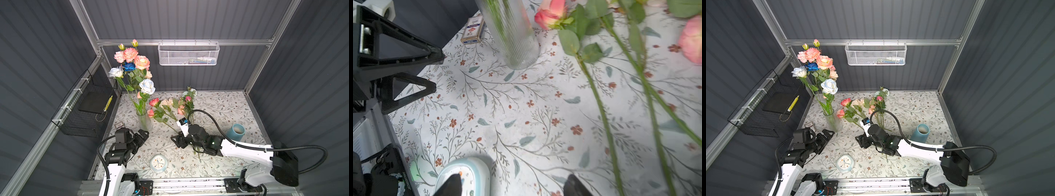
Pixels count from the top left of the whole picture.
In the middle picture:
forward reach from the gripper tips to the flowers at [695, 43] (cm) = 16.7
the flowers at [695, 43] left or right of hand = right
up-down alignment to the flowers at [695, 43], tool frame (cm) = up 4.2
